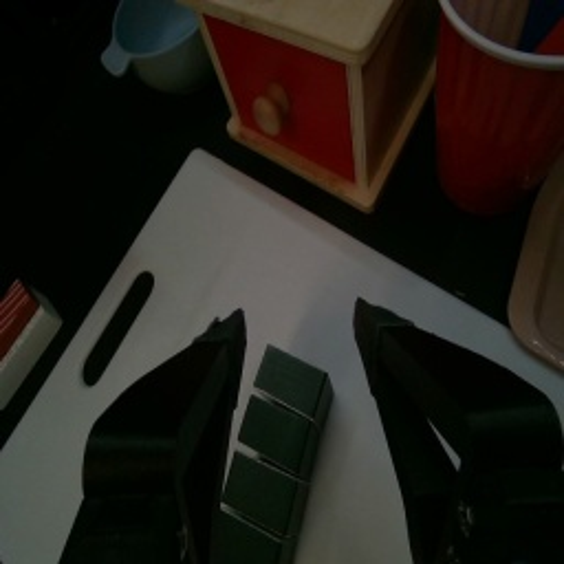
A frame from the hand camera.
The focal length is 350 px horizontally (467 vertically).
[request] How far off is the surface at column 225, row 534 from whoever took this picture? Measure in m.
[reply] 0.16 metres
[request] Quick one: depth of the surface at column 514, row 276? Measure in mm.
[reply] 205 millimetres
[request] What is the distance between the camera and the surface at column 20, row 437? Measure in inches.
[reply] 10 inches
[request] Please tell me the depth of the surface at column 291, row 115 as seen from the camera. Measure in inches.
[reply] 9 inches
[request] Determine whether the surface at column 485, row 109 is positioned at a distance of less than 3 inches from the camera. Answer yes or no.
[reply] No
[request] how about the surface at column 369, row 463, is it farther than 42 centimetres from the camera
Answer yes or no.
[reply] No
